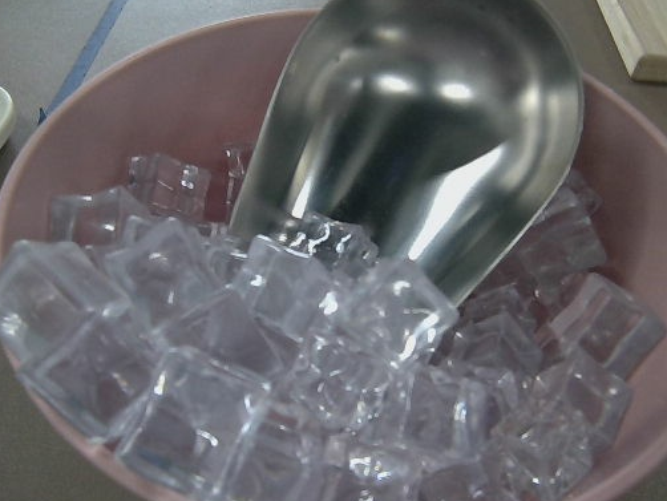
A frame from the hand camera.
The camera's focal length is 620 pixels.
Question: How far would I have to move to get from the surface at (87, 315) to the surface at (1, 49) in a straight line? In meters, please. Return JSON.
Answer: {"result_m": 0.329}

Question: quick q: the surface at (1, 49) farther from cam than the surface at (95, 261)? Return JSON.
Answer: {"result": true}

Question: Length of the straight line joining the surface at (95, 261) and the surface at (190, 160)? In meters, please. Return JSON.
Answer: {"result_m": 0.098}

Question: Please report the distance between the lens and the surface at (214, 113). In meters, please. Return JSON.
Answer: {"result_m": 0.241}

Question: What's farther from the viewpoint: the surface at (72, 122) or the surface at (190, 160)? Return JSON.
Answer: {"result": "surface at (190, 160)"}

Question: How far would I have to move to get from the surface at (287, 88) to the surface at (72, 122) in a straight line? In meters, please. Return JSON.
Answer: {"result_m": 0.071}

